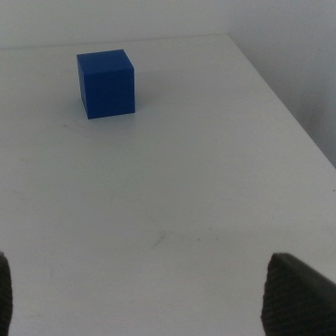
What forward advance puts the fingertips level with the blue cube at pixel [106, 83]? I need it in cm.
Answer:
32.8 cm.
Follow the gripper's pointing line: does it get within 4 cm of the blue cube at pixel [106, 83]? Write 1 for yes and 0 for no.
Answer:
1
